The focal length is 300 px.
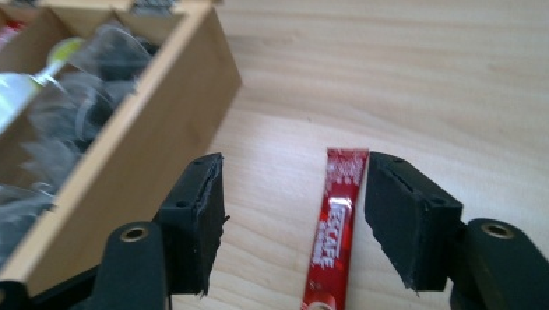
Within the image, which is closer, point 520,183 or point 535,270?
point 535,270

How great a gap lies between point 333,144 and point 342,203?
0.158 ft

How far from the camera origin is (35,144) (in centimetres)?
16.1

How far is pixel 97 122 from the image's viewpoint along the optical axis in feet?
0.574

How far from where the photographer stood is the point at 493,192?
6.91 inches

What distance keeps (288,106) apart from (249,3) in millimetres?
150

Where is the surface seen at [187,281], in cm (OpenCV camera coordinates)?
(-2.0, 2.9, 6.9)

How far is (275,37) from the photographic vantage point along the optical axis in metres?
0.279

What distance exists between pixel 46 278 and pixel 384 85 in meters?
0.231

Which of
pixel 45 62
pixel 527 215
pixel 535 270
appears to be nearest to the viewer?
pixel 535 270

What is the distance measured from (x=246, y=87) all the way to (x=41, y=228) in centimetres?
17.2

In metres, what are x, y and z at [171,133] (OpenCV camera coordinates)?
(-0.063, -0.013, 0.184)

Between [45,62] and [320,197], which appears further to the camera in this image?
[45,62]

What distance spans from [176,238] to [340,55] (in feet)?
0.737

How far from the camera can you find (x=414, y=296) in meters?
0.157

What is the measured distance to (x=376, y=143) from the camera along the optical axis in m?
0.205

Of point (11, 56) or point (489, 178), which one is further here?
point (11, 56)

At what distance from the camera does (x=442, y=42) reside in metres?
0.240

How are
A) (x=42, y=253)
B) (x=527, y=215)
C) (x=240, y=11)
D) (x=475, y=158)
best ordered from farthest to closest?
(x=240, y=11)
(x=475, y=158)
(x=527, y=215)
(x=42, y=253)

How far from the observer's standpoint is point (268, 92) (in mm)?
245

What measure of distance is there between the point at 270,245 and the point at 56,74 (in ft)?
0.552

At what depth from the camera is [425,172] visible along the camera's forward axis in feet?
0.619

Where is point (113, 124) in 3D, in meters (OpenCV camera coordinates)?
(-0.082, -0.015, 0.153)
